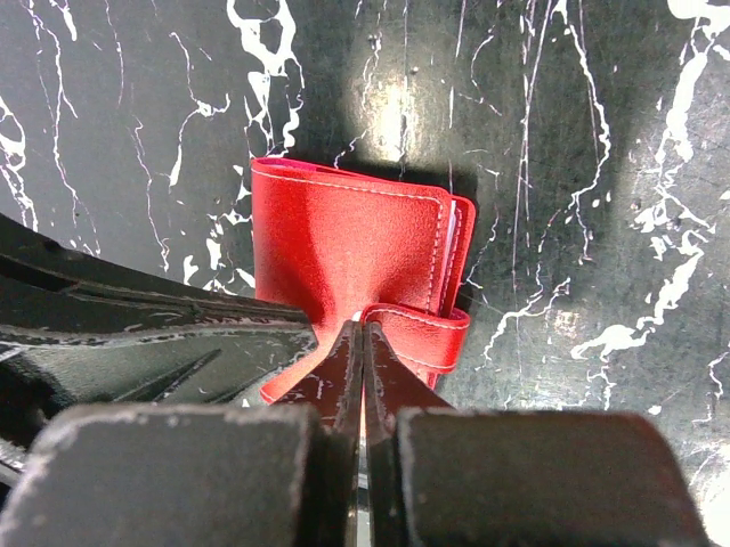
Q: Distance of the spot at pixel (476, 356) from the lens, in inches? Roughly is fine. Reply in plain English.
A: Seen from the camera, the spot at pixel (476, 356) lies at a depth of 7 in.
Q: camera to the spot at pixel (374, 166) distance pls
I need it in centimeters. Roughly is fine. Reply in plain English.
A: Measured from the camera, the spot at pixel (374, 166) is 15 cm away.
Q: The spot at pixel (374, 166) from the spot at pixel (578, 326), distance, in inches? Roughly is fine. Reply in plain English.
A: The distance from the spot at pixel (374, 166) to the spot at pixel (578, 326) is 3 in.
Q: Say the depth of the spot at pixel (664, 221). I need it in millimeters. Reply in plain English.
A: From the lens, the spot at pixel (664, 221) is about 128 mm away.
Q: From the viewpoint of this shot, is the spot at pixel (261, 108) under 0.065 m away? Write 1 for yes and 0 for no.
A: 0
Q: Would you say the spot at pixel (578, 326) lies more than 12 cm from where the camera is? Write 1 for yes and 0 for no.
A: 1
